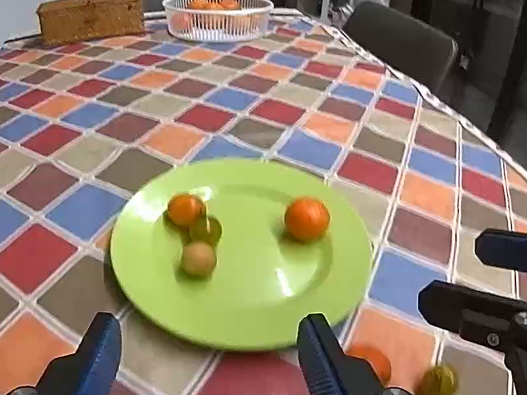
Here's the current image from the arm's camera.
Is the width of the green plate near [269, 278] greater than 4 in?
Yep
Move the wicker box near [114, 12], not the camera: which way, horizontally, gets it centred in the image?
Right
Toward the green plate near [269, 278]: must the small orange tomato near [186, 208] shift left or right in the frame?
Right
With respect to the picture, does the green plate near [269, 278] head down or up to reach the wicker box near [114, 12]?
Up
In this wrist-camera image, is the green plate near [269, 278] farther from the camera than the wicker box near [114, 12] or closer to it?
Closer
